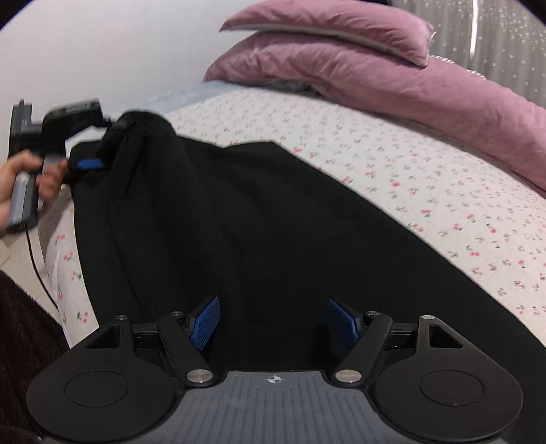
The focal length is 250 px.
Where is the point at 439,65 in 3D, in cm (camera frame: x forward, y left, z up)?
(42.5, -41.4, 44.4)

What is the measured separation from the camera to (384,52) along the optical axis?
1.557ft

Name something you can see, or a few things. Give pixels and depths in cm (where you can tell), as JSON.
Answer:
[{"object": "cherry-print bed sheet", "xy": [409, 164], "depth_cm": 35.7}, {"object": "pink pillow", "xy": [341, 27], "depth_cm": 47.3}, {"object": "cable", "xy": [34, 267]}, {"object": "pink duvet", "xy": [409, 79], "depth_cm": 44.2}]

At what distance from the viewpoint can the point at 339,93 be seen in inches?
22.50

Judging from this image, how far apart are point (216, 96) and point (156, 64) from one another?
2.722 feet

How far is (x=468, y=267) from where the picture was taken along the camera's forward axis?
0.201m

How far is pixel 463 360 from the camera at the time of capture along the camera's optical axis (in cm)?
5.1

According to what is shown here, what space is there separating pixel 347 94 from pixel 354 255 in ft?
1.737

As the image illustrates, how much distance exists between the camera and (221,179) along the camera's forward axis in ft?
0.953

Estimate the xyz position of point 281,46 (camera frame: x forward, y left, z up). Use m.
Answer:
(0.584, -0.015, 0.567)

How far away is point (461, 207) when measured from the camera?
0.275 m

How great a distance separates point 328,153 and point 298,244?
207mm

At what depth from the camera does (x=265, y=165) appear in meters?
0.300

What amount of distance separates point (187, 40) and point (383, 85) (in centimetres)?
121.6

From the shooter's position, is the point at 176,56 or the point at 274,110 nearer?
the point at 274,110

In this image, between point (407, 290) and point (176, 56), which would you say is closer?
point (407, 290)

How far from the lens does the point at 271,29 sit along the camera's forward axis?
23.26 inches

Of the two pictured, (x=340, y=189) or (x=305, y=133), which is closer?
(x=340, y=189)
